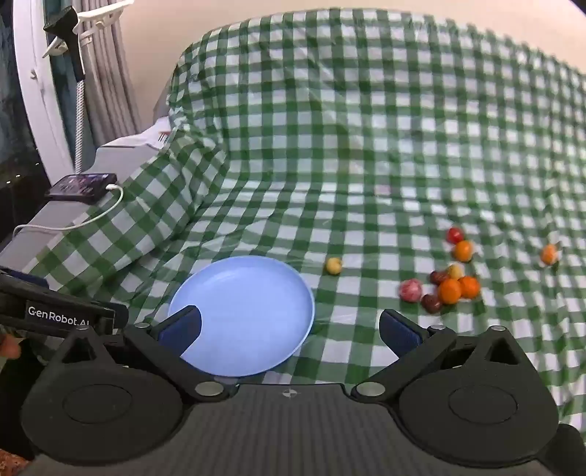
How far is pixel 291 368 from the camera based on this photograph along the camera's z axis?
11.78 inches

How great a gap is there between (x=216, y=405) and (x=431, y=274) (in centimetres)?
40.4

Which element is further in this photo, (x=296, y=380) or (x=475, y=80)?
(x=475, y=80)

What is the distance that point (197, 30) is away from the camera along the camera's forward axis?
66.8 centimetres

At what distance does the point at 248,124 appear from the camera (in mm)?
628

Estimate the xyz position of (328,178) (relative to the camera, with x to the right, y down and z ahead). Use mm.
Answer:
(88, -153, 623)

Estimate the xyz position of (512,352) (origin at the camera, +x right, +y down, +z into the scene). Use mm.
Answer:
(71, 34, 60)

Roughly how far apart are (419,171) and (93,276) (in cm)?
66.2

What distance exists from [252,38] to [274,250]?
0.548 metres

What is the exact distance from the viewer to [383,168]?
23.15 inches

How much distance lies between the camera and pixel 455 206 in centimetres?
51.0

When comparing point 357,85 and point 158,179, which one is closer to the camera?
point 158,179

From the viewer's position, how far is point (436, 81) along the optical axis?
0.497 metres

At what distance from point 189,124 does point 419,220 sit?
56.4 cm

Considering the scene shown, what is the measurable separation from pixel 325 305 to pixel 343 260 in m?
0.097

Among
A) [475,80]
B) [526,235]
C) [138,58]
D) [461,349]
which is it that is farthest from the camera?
[138,58]

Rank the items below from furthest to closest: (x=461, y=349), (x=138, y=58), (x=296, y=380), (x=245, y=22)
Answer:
(x=138, y=58) → (x=245, y=22) → (x=296, y=380) → (x=461, y=349)

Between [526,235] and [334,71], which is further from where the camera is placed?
[334,71]

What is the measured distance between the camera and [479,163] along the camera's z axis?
0.520m

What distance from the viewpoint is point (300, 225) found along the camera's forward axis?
51.3 centimetres

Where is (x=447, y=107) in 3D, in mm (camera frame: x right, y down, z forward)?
(373, -327, 515)

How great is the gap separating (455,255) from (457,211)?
0.460 feet

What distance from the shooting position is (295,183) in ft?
2.091
